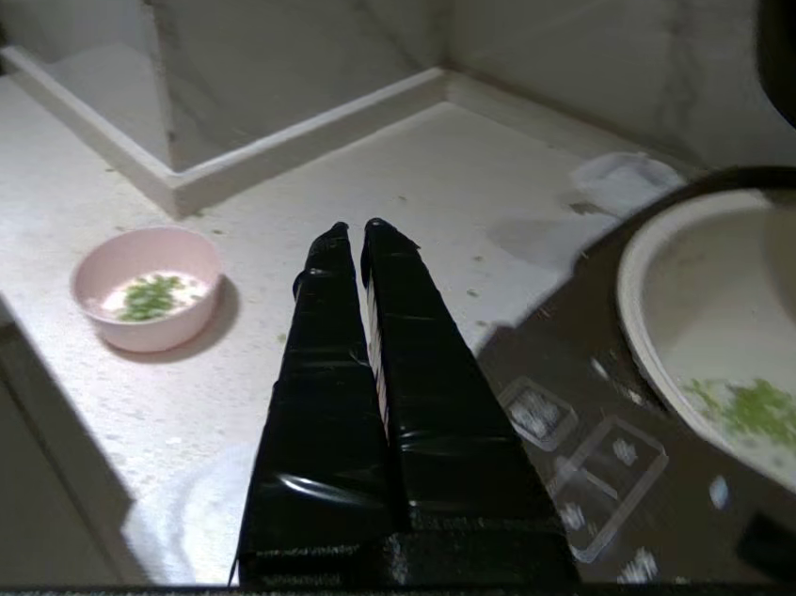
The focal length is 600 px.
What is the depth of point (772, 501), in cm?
17.3
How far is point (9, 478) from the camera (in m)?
0.684
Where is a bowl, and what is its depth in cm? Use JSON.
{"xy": [155, 335], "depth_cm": 46.0}
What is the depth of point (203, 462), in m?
0.406
